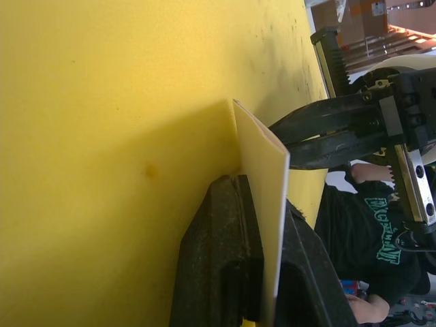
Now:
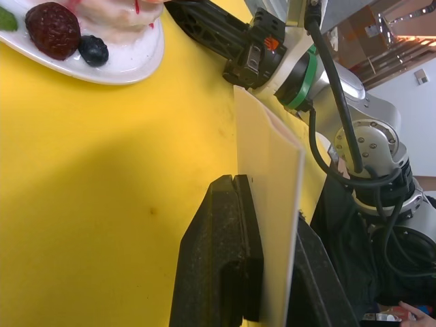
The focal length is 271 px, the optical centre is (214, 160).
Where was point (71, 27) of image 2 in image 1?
out of view
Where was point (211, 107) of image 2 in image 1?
[242, 23]
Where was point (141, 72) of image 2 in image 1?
out of view
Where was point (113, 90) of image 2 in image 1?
out of view
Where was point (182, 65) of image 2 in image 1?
out of view
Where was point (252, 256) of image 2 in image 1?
on the gripper
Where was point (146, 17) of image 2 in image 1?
out of view
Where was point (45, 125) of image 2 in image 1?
out of view
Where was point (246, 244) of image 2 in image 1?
on the gripper
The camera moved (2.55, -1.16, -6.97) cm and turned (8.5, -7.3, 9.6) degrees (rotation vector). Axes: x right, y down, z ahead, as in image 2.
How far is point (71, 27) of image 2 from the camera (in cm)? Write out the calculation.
Same point in image 1: out of view, so can't triangulate
Depth ≈ 11.7 cm
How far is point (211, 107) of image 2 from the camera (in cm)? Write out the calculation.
Same point in image 1: (242, 23)
Lens distortion: small
Without the rotation = (242, 23) rotated by (-8.5, 7.3, -9.6) degrees = (255, 63)
Parallax in x = 255 - 211 = 44 px
Pixels from centre = 255 - 214 = 41 px
Depth = (focal length · move right - pixels from centre · move ahead) / parallax = (271 · 2.55 - 41 · (-6.97)) / 44 = (691.05 - (-285.77)) / 44 = 976.82 / 44 = 22.2 cm
